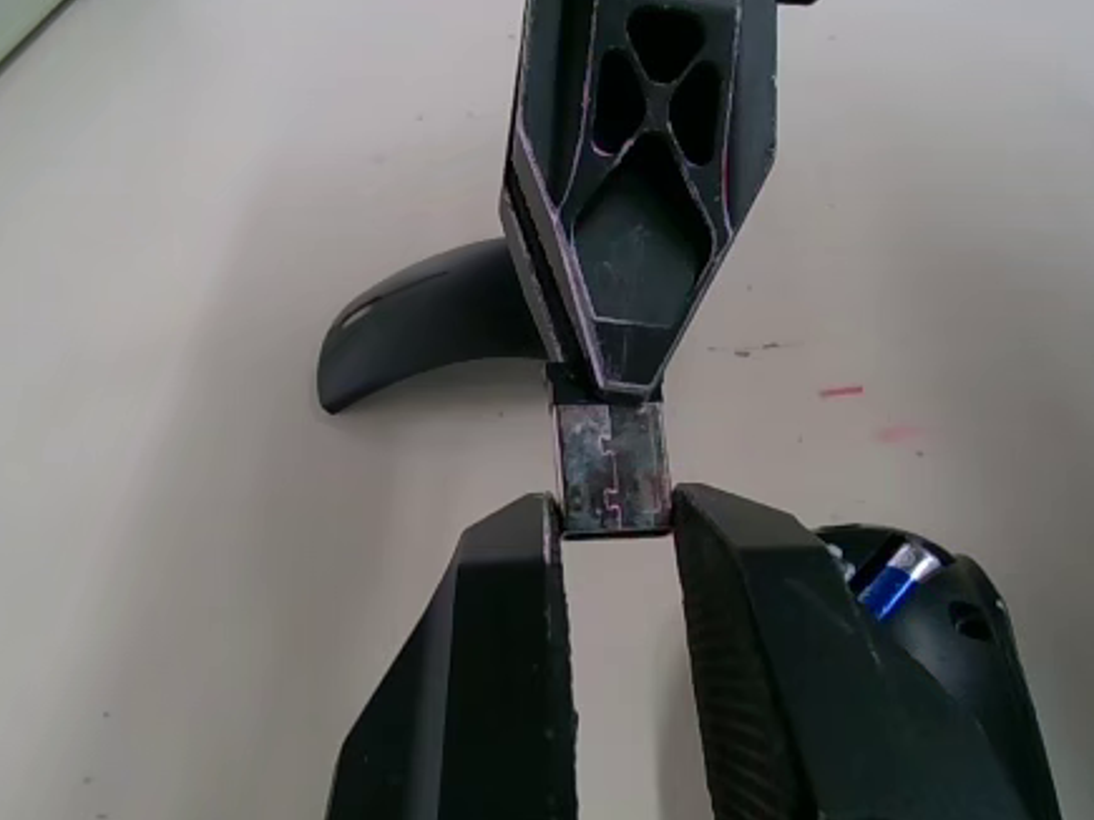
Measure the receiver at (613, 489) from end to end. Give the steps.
Actual size ≈ 1.4 cm
Endpoints: (610, 406), (615, 537)
Apparent size = √((615 − 610)² + (537 − 406)²) = 131 px
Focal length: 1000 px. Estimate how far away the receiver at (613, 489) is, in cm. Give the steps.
Distance = focal length × actual size / apparent size = 1000 × 1.4 / 131 = 10.7 cm
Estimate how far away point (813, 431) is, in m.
0.254
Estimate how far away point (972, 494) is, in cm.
23.1
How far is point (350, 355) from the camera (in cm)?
30.1
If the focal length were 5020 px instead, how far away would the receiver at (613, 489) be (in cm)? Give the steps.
Distance = focal length × actual size / apparent size = 5020 × 1.4 / 131 = 53.6 cm
